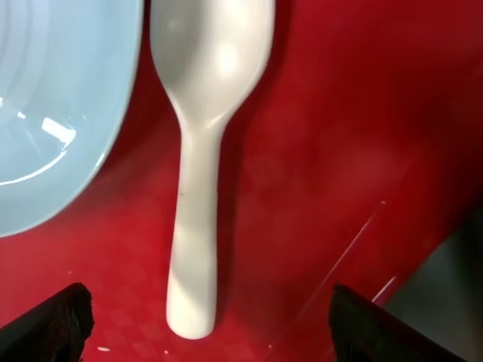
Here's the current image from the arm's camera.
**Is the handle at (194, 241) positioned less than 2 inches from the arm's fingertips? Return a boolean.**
True

